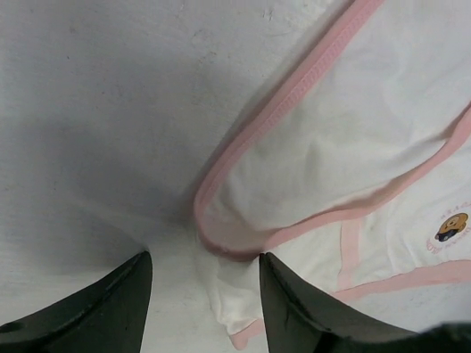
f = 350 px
which way from the pink edging @ (335, 40) is the gripper in the image, left or right? -> Left
if the gripper stays where it is, does the small white pink-edged cloth brief @ (365, 176) have to go left to line up with it? -> Yes
Vertically in the frame, which direction is the pink edging @ (335, 40) from the small white pink-edged cloth brief @ (365, 176): down or up? -> Up
